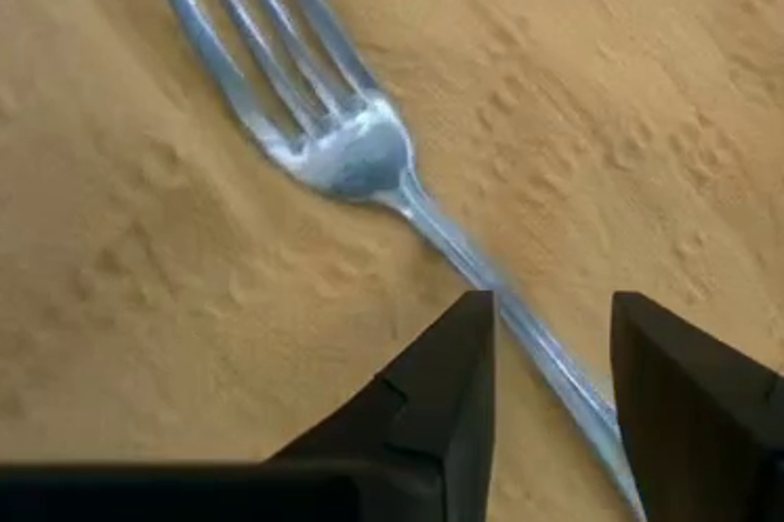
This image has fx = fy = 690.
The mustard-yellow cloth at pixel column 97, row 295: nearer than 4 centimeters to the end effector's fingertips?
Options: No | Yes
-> No
